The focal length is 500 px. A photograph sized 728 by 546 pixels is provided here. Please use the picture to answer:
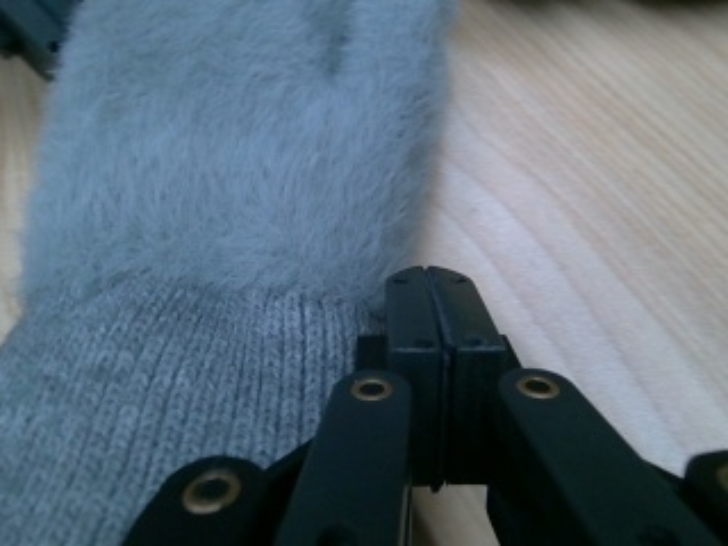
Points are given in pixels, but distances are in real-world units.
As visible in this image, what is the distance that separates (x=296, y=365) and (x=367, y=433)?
3.8 cm

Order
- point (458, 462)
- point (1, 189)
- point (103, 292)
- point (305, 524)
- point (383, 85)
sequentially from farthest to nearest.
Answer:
point (1, 189) > point (383, 85) > point (103, 292) > point (458, 462) > point (305, 524)

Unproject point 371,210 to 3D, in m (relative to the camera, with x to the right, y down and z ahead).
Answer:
(0.002, -0.015, 0.117)

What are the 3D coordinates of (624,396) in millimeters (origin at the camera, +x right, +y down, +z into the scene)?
(61, 29, 113)

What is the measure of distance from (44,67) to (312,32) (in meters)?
0.10

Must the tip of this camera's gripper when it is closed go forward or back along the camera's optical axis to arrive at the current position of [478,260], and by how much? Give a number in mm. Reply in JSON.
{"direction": "forward", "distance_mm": 18}

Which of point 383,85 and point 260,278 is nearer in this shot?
point 260,278

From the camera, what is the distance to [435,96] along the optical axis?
0.461 feet

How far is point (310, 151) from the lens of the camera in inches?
4.95

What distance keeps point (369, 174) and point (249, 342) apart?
5.0 centimetres

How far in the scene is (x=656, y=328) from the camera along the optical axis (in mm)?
118

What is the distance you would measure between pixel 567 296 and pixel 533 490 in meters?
0.08

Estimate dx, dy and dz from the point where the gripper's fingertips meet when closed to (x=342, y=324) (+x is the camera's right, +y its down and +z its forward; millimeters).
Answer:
(-18, 2, -7)

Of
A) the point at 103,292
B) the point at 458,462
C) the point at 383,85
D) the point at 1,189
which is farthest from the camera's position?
the point at 1,189

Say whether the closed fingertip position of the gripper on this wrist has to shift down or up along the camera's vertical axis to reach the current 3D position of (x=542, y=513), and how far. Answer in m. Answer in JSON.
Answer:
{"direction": "down", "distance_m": 0.019}

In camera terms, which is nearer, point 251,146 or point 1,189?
point 251,146

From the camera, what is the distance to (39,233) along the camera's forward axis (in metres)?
0.12

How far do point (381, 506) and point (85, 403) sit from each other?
62 millimetres

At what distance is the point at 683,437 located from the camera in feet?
0.35

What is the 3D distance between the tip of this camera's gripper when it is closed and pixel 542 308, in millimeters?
34

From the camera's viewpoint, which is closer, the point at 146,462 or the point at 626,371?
the point at 146,462

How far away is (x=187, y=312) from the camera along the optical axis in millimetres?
103

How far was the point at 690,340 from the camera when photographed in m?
0.12

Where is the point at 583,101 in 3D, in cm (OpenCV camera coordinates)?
(6.7, -5.3, 14.8)

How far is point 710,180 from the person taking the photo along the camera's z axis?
133mm

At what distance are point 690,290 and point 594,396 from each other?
1.52 inches

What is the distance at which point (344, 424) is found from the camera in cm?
6.3
